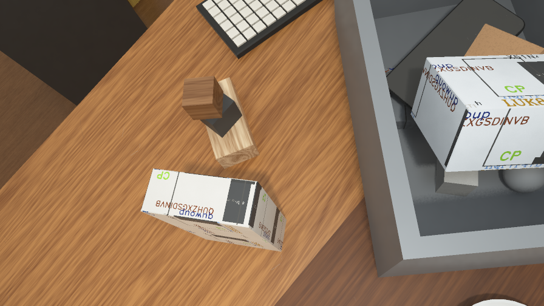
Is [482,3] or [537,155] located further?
[482,3]

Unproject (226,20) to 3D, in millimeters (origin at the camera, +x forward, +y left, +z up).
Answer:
(612, 72, 211)

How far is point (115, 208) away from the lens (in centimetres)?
54.9

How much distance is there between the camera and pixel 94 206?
0.557 m

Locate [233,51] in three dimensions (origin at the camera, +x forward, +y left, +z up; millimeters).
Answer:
(596, 60, 157)

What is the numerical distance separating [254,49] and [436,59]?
1.007ft

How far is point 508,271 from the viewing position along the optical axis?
1.419 ft

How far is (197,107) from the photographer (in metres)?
0.449

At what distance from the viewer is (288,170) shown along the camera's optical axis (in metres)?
0.523

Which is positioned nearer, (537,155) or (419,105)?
(537,155)

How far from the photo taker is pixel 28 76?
1.865 meters

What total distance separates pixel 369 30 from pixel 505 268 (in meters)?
0.317

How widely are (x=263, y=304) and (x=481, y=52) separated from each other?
1.281ft

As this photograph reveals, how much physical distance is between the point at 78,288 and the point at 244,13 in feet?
1.538

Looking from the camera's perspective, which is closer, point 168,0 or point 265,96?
point 265,96

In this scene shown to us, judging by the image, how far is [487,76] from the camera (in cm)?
34.3

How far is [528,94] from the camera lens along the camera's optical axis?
0.321 meters

